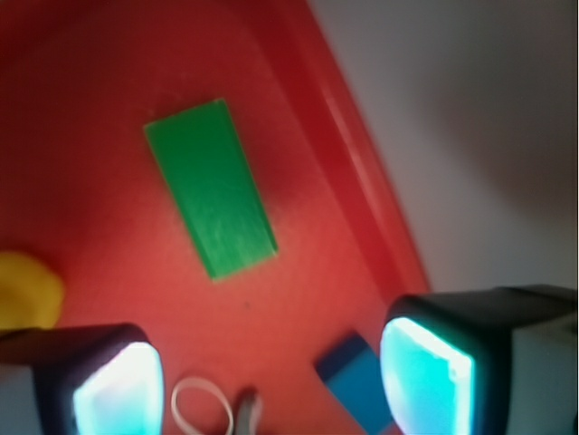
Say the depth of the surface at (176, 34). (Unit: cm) 11
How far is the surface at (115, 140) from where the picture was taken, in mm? 113
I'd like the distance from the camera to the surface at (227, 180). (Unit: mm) 116
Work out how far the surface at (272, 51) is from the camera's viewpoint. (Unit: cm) 12
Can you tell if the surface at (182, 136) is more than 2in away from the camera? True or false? true
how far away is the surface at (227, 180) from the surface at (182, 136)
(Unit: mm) 23
